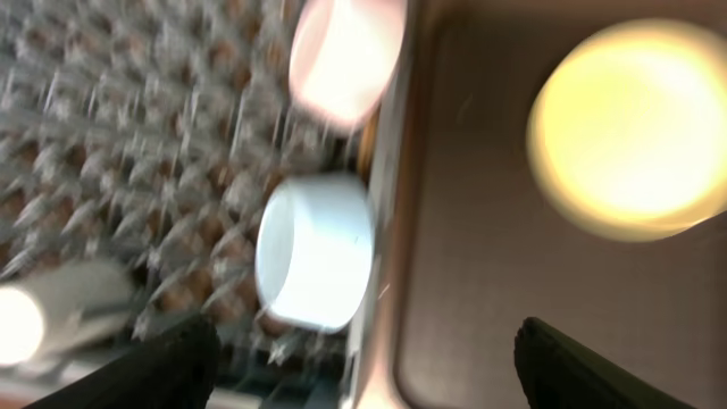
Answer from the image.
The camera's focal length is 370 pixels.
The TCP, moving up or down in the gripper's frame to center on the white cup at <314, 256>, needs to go 5.9cm down.
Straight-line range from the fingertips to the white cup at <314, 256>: 14.0cm.
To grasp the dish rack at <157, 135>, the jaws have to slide left.
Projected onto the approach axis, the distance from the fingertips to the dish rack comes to 29.1cm.
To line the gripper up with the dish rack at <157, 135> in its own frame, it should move 21.1cm left and 2.8cm down.
